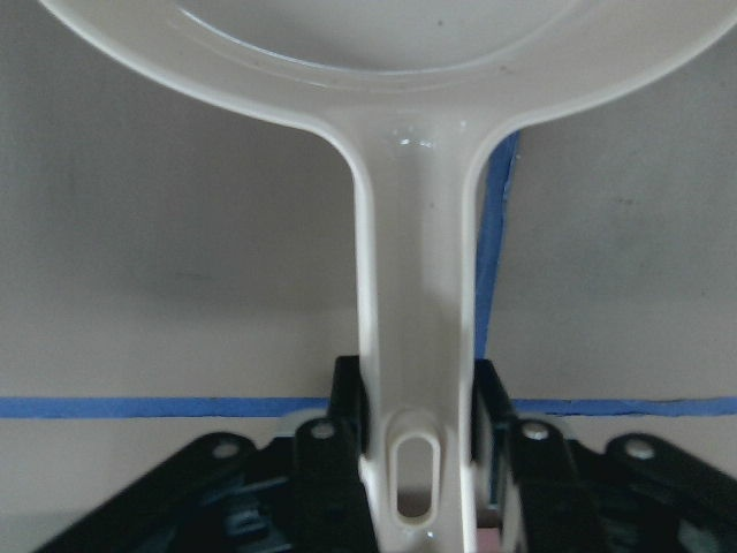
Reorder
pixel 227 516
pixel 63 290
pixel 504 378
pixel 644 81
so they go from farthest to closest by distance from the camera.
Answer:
pixel 504 378
pixel 63 290
pixel 644 81
pixel 227 516

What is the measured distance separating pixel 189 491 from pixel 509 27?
0.151 meters

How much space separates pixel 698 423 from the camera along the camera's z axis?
244mm

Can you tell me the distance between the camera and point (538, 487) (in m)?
0.089

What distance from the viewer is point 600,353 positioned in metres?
0.229

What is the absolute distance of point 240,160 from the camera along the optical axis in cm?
19.3

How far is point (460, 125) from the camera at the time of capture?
0.138 meters

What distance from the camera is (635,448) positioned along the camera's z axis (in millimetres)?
103

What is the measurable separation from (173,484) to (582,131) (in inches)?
7.18

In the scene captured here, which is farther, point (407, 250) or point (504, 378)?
point (504, 378)

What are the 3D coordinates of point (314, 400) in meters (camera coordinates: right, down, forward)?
(-0.025, 0.052, 0.223)

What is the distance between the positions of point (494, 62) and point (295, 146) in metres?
0.075

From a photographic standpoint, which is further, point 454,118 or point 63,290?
point 63,290

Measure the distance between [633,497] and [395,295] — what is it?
71mm

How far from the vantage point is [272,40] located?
0.162 meters

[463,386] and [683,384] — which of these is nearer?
[463,386]

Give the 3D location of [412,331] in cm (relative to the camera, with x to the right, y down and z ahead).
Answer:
(1.1, 1.5, 14.5)

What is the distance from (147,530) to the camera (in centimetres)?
8.2

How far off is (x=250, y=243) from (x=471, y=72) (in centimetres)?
10.0

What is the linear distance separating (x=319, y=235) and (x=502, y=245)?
2.85 inches

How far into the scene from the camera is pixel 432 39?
0.536 ft

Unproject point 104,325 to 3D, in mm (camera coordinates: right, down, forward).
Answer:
(-105, 20, 207)

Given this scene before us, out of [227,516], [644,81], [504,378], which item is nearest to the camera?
[227,516]
